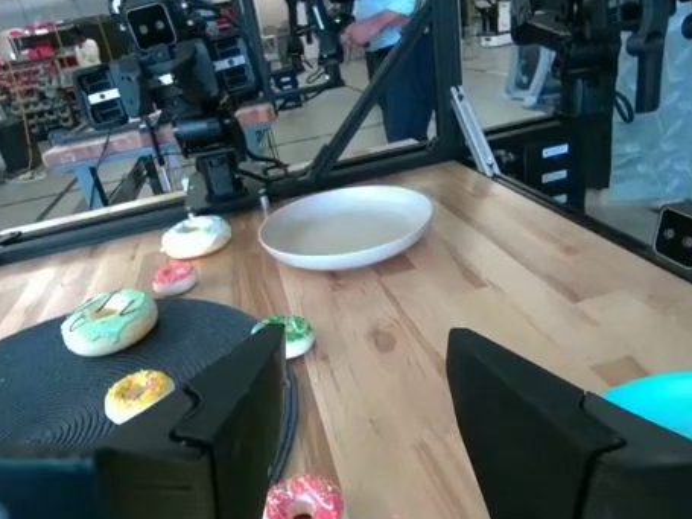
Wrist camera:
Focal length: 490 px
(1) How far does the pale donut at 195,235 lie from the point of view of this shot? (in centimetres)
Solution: 61.5 centimetres
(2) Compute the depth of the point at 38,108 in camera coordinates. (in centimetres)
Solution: 398.0 centimetres
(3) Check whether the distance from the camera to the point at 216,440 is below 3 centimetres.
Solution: No
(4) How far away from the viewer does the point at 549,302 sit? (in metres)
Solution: 0.406 metres
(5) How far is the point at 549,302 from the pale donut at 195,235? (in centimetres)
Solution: 41.8 centimetres
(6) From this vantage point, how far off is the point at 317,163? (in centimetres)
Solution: 77.5 centimetres
